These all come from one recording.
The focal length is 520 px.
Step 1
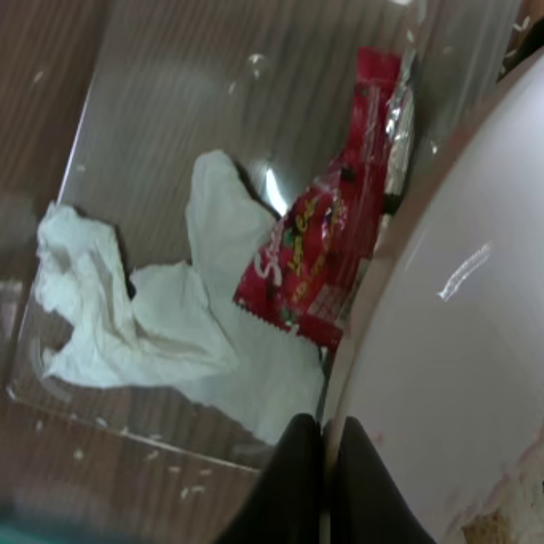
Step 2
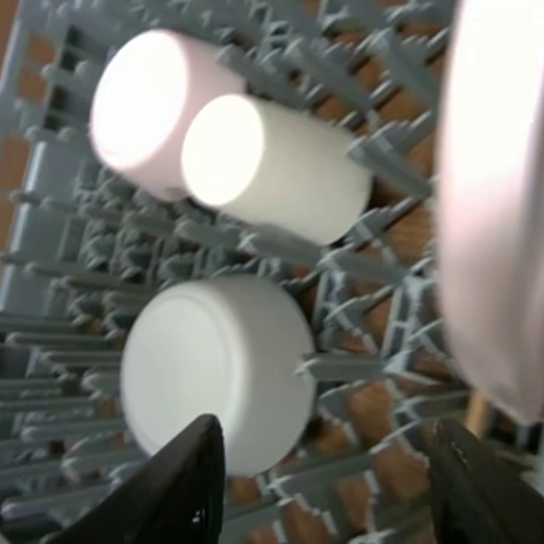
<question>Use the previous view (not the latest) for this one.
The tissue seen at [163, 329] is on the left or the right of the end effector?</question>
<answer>To bring the tool in line with the tissue seen at [163, 329], nudge it left.</answer>
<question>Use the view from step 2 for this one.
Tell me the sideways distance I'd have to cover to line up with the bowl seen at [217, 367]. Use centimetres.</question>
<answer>The lateral offset of the bowl seen at [217, 367] from the gripper fingertips is 5.4 cm left.</answer>
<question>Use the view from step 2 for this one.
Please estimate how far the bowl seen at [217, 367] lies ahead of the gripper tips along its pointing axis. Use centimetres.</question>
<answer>The along-axis distance from the fingertips to the bowl seen at [217, 367] works out to 13.8 cm.</answer>
